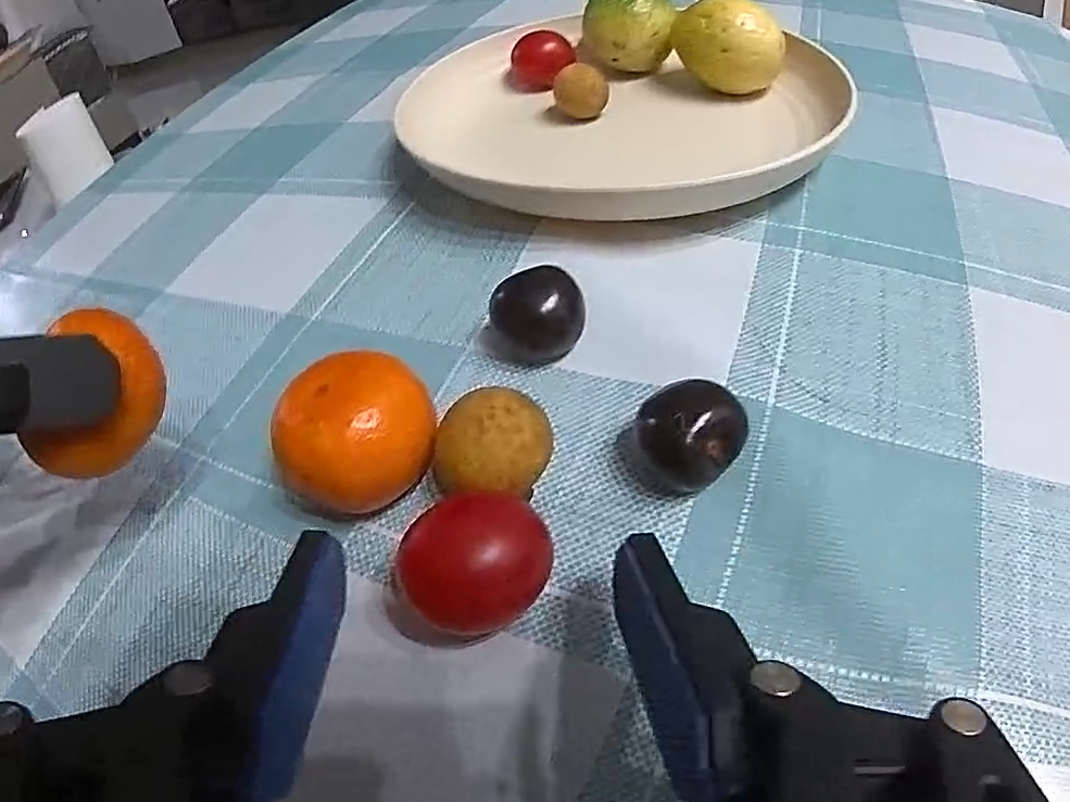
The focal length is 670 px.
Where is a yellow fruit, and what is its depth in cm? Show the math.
Position in the image: (495, 435)
Edges: (436, 438), (552, 444)
Apparent size = √((552 − 436)² + (444 − 438)²) = 116 px
Actual size ≈ 2.6 cm
Depth = focal length × actual size ÷ apparent size = 670 × 2.6 ÷ 116 = 15.0 cm
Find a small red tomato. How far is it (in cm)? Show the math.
Position in the image: (477, 558)
Edges: (417, 611), (533, 511)
Apparent size = √((533 − 417)² + (611 − 511)²) = 153 px
Actual size ≈ 3.0 cm
Depth = focal length × actual size ÷ apparent size = 670 × 3.0 ÷ 153 = 13.1 cm
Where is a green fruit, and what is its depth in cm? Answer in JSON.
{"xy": [628, 18], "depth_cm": 27.3}
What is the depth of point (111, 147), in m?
1.489
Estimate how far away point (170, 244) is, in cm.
29.6
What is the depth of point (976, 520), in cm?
12.4
